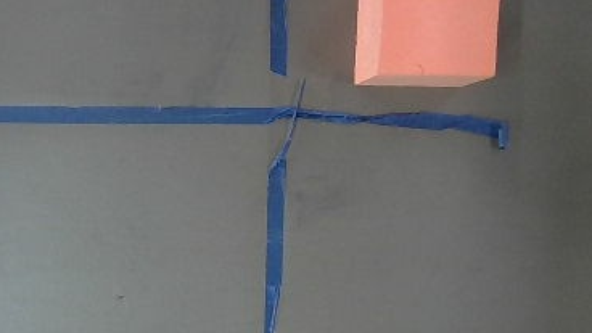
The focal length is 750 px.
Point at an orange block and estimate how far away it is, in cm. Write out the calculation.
Position in the image: (428, 5)
Opposite edges: (358, 16), (498, 21)
Size in the image = √((498 − 358)² + (21 − 16)²) = 140 px
Real size ≈ 7.6 cm
Depth = focal length × real size ÷ size in the image = 750 × 7.6 ÷ 140 = 40.7 cm
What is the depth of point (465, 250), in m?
0.450
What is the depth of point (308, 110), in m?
0.439
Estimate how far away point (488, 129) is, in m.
0.440
